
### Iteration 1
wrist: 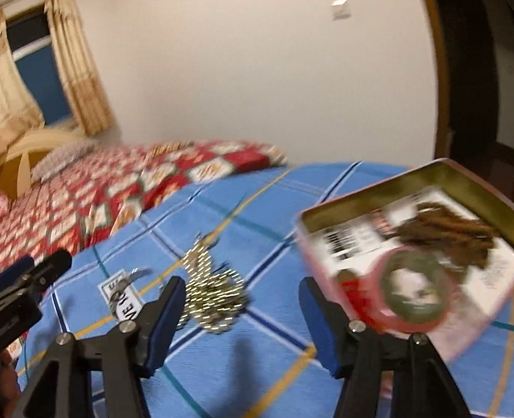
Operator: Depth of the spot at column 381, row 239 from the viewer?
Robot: The spot at column 381, row 239 lies at roughly 19.3cm from the camera.
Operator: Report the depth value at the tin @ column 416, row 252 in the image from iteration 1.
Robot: The z-distance from the camera to the tin @ column 416, row 252 in the image from iteration 1 is 15.7cm.
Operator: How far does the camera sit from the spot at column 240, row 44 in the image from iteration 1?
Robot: The spot at column 240, row 44 in the image from iteration 1 appears at a camera distance of 117.0cm.

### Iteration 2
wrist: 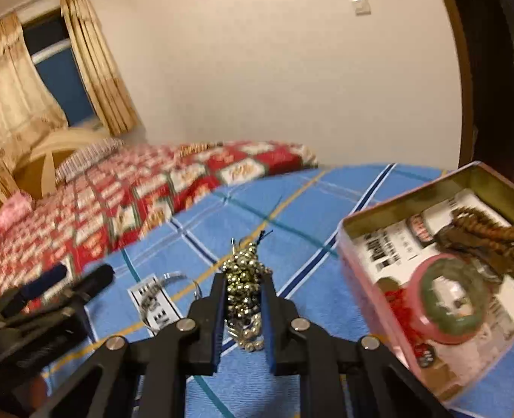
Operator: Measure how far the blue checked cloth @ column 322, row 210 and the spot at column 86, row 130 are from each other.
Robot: The 3D distance between the blue checked cloth @ column 322, row 210 and the spot at column 86, row 130 comes to 220.9cm.
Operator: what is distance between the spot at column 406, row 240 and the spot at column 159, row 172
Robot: The spot at column 406, row 240 and the spot at column 159, row 172 are 57.0cm apart.
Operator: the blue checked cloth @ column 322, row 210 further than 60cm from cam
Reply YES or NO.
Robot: NO
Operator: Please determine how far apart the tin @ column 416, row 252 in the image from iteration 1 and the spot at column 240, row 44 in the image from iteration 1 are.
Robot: Measured point to point, the tin @ column 416, row 252 in the image from iteration 1 and the spot at column 240, row 44 in the image from iteration 1 are 147.4cm apart.
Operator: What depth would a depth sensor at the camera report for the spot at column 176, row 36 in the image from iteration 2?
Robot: From where the picture was taken, the spot at column 176, row 36 in the image from iteration 2 is about 145.6cm away.
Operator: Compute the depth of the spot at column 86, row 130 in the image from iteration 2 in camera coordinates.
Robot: The distance between the lens and the spot at column 86, row 130 in the image from iteration 2 is 159.2cm.
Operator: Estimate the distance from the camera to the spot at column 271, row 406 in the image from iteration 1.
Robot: The depth of the spot at column 271, row 406 in the image from iteration 1 is 10.4cm.
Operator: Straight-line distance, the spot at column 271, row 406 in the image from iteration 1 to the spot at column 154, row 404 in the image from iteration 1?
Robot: The segment joining the spot at column 271, row 406 in the image from iteration 1 and the spot at column 154, row 404 in the image from iteration 1 has a length of 8.3cm.
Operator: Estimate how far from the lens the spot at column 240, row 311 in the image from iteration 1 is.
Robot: The camera sees the spot at column 240, row 311 in the image from iteration 1 at a depth of 17.0cm.
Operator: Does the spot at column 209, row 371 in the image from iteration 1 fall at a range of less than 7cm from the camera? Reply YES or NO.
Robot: NO
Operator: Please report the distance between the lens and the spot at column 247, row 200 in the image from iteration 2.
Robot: The picture puts the spot at column 247, row 200 in the image from iteration 2 at a depth of 30.2cm.
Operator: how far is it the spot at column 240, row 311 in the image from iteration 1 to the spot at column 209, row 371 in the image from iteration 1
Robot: The Euclidean distance from the spot at column 240, row 311 in the image from iteration 1 to the spot at column 209, row 371 in the image from iteration 1 measures 5.5cm.
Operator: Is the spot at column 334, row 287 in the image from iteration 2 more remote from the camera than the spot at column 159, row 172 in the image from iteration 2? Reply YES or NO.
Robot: NO
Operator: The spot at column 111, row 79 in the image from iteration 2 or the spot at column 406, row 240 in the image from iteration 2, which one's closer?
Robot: Between the spot at column 406, row 240 in the image from iteration 2 and the spot at column 111, row 79 in the image from iteration 2, the lens is nearest to the spot at column 406, row 240 in the image from iteration 2.
